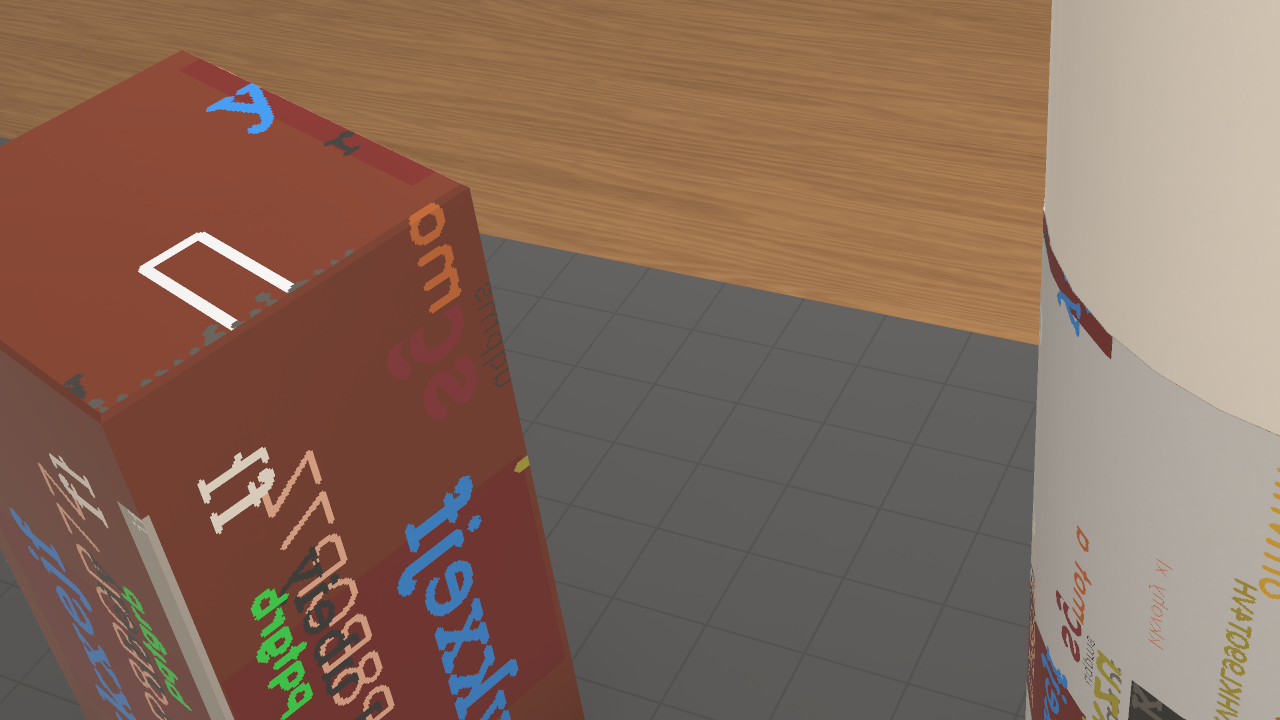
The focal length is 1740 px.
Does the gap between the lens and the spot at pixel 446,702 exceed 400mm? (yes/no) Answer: No.
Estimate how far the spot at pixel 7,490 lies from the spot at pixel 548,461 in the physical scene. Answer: 146mm.
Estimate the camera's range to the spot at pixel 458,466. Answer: 279mm.
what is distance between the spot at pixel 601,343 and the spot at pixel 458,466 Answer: 159mm.
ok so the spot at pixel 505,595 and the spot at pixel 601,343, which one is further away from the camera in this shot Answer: The spot at pixel 601,343.
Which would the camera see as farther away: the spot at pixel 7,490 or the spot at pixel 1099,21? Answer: The spot at pixel 7,490.
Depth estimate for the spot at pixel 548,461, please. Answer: 404mm.
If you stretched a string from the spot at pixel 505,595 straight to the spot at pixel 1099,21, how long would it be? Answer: 171mm.
